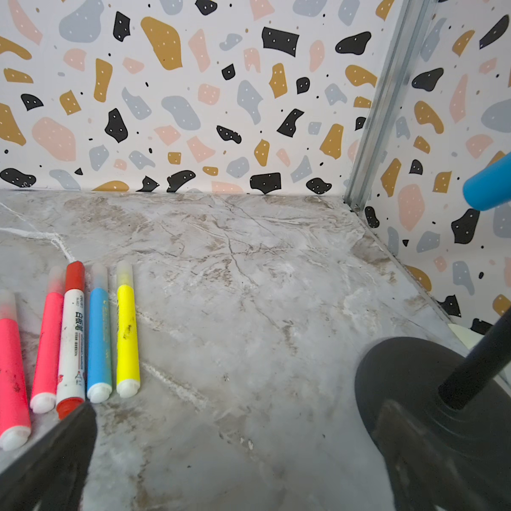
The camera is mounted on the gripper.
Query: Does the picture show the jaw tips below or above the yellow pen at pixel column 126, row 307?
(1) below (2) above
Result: 1
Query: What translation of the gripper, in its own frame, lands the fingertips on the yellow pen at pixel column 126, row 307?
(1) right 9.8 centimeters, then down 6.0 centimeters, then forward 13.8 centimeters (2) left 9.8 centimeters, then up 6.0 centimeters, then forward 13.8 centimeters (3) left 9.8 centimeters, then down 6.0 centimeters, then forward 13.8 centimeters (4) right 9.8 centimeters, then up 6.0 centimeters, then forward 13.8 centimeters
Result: 3
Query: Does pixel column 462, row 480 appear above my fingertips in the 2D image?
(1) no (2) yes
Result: 1
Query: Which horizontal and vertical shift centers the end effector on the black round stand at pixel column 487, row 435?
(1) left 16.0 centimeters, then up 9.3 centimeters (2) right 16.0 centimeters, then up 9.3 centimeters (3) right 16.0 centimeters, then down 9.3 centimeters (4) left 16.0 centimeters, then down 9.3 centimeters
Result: 3
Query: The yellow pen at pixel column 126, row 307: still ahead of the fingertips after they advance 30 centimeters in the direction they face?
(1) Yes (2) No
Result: 2
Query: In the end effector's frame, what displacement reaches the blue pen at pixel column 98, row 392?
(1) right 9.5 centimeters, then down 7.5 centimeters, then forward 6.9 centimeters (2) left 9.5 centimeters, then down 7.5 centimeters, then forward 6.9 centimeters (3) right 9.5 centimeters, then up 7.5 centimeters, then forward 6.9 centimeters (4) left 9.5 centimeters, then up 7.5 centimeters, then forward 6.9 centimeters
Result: 2
